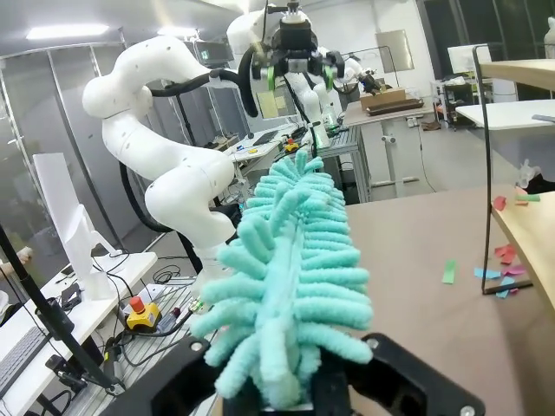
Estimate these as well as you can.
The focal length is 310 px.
- camera range gap pixel column 521, row 50 over pixel column 368, row 358 (inches): 160
- range offset pixel column 471, row 130 behind pixel column 219, row 241 (inches): 129
- d(pixel column 451, row 227, pixel column 520, row 374) (inches): 15
